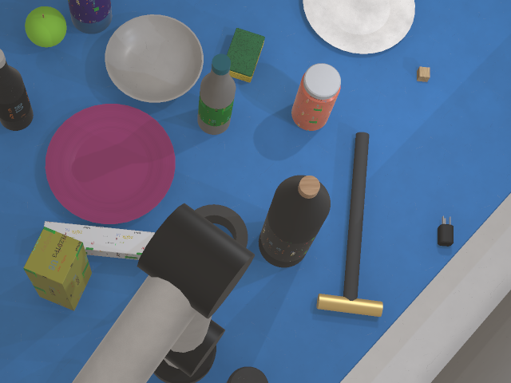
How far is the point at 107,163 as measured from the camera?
1.638 metres

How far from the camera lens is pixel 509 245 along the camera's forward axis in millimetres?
2341

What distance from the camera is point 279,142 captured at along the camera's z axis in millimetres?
1687

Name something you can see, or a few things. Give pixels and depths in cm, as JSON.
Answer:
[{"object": "hammer", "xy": [354, 242], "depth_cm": 161.1}, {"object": "box", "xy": [105, 239], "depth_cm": 156.0}]

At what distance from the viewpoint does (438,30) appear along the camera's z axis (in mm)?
1795

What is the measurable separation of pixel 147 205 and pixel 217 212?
127 mm

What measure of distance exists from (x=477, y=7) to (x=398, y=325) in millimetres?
815

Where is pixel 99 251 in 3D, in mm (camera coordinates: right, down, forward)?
(-263, 102, 1559)

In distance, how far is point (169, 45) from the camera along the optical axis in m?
1.723

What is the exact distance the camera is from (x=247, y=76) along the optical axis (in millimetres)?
1696

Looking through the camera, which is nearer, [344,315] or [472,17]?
[344,315]

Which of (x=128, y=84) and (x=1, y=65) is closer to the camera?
(x=1, y=65)

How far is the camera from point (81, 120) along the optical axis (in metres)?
1.650

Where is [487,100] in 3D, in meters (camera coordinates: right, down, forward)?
(0.441, -0.174, 1.756)

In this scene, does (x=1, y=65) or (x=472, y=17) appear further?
(x=472, y=17)

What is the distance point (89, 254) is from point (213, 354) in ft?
0.906

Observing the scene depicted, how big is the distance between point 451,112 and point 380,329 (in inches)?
17.39

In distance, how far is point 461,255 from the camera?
2.320 metres
